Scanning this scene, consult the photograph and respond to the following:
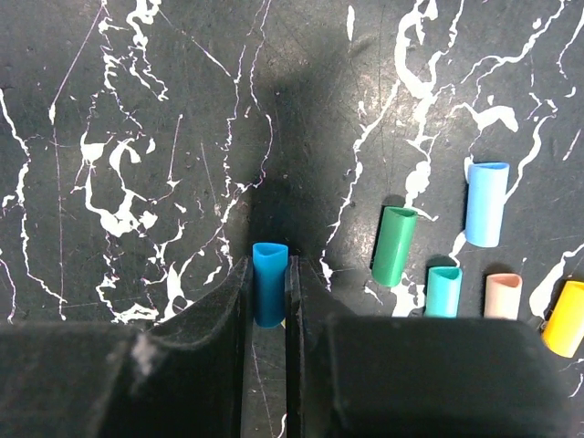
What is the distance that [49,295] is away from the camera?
165mm

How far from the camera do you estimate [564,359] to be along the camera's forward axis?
160 millimetres

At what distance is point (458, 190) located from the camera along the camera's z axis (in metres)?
0.14

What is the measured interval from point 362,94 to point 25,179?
0.14 m

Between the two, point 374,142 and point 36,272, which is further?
point 36,272

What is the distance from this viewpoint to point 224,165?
0.14m

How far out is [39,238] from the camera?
0.15 meters

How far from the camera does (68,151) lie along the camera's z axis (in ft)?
0.46

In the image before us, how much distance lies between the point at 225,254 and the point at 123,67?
80 millimetres

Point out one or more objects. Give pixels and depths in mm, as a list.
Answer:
- blue pen cap (269, 286): 130 mm

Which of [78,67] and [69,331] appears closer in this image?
[69,331]

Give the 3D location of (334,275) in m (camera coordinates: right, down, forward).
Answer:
(0.018, 0.022, 0.153)

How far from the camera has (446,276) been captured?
14.6cm

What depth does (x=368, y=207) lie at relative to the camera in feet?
0.47

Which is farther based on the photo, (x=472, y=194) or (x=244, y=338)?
(x=472, y=194)

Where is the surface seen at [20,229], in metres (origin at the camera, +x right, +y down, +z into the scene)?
(-0.118, 0.003, 0.154)

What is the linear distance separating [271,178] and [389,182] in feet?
0.15
